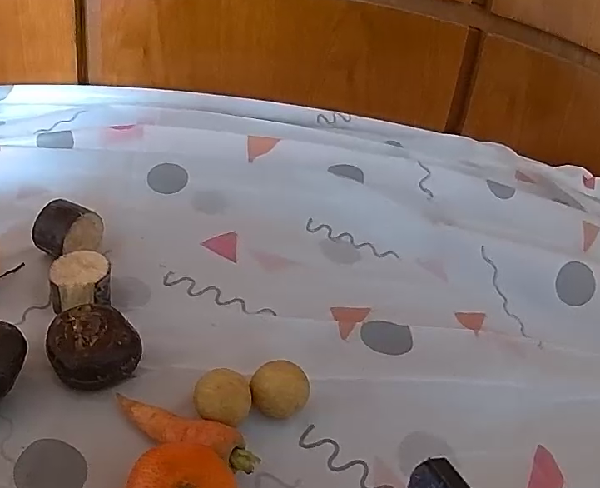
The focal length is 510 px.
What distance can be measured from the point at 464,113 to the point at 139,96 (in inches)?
12.84

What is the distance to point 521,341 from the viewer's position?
0.968 feet

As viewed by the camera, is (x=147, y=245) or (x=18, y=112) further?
(x=18, y=112)

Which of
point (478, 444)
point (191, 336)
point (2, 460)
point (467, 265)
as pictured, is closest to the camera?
point (2, 460)

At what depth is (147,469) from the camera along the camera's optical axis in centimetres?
14.8

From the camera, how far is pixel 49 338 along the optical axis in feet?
0.664

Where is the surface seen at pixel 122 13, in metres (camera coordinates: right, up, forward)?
(-0.157, 0.225, 0.436)

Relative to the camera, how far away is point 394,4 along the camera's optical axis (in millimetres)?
450

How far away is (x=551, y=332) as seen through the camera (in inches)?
12.13

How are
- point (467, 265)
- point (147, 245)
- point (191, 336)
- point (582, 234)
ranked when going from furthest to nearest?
point (582, 234) → point (467, 265) → point (147, 245) → point (191, 336)

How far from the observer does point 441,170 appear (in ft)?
1.307

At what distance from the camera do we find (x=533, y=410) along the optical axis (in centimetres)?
24.6

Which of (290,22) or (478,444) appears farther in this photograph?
(290,22)

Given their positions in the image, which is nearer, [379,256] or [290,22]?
[379,256]

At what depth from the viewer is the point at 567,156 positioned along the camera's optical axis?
0.528m

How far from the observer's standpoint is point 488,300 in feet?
1.073

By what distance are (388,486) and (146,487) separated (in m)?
0.103

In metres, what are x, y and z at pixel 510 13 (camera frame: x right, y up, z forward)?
(0.219, 0.231, 0.448)

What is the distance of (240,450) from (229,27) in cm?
39.4

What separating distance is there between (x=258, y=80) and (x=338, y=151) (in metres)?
0.136

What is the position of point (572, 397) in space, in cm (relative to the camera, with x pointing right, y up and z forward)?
(16.2, -8.1, 25.9)

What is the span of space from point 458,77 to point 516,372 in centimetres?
32.4

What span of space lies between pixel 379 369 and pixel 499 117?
0.367m
